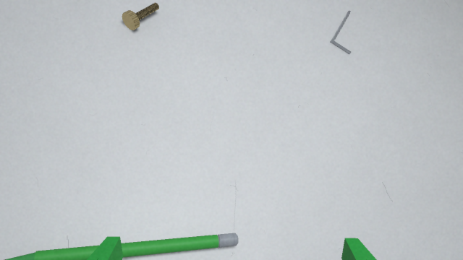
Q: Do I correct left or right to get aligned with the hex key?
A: Right, judging by the image.
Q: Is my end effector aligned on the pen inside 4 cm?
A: No.
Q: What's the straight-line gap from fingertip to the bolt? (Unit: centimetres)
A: Roughly 20.9 cm.
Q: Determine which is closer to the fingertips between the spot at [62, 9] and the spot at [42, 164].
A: The spot at [42, 164] is nearest.
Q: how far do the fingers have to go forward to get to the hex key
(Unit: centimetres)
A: About 26.5 cm, forward only.
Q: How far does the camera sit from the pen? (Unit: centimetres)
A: I'd estimate 18.5 cm.
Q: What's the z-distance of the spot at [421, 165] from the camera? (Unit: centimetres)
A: Somewhere near 28.5 cm.
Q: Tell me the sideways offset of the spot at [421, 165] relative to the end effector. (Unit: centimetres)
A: From here, 16.0 cm right.
